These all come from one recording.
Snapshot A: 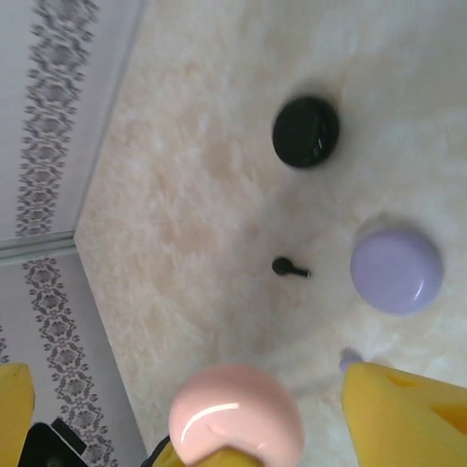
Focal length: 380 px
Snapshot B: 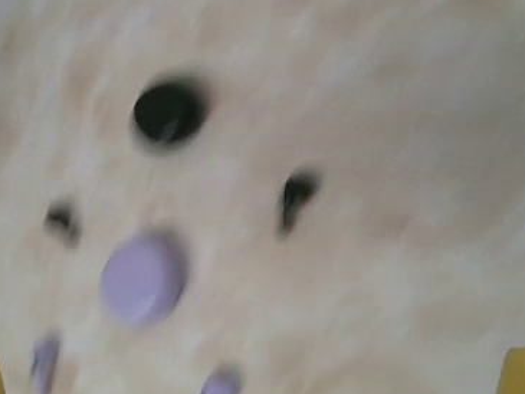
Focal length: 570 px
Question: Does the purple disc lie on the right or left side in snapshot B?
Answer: left

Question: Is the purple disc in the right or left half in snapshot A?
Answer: right

